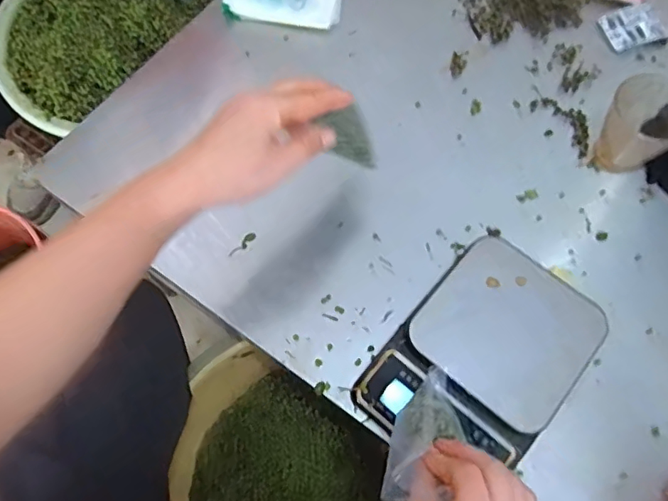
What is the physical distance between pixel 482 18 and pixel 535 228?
0.983ft

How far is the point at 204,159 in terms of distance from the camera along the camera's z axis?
1.258ft

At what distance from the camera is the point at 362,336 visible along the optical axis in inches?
21.64

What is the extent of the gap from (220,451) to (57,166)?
39.6 cm

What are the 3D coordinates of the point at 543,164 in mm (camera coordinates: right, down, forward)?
(242, -100, 637)

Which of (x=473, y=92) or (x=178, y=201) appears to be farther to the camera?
(x=473, y=92)

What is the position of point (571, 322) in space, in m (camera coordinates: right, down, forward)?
(0.218, 0.066, 0.505)

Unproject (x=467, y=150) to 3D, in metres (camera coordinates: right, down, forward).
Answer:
(0.157, -0.118, 0.642)

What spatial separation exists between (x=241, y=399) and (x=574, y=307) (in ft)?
1.413

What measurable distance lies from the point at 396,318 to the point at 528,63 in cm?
37.8

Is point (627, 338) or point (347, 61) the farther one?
point (347, 61)

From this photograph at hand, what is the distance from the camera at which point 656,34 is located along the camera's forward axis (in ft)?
2.293

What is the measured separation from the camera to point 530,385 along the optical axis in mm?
485

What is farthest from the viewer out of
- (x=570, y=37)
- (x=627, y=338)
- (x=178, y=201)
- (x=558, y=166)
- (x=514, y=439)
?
(x=570, y=37)

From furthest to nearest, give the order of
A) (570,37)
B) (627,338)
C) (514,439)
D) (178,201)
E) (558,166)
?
1. (570,37)
2. (558,166)
3. (627,338)
4. (514,439)
5. (178,201)

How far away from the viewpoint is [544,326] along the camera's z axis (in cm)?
50.7

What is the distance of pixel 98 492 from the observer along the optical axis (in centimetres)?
52.8

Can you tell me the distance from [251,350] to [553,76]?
19.72 inches

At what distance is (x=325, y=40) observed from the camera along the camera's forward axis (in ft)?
2.287

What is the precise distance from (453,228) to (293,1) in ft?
1.201

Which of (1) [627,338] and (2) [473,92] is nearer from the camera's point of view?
(1) [627,338]

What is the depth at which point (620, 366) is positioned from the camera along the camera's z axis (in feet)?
1.792

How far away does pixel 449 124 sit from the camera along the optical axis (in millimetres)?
656
